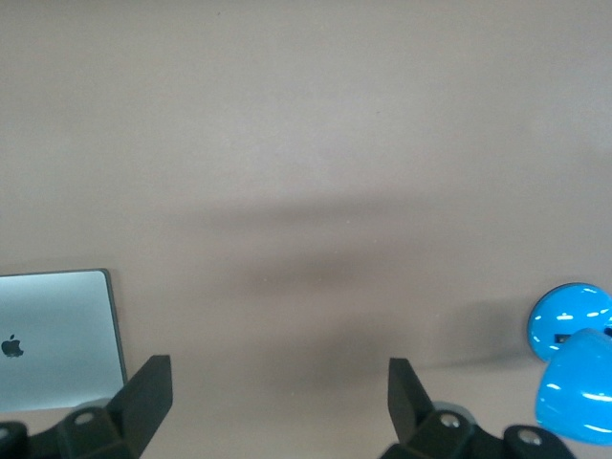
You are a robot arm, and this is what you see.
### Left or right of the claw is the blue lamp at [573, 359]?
Right, as far as I can tell.

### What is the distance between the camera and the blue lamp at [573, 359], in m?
Roughly 0.347 m.

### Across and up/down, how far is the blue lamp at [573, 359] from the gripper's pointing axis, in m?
Shift 0.263 m to the right and 0.082 m down.

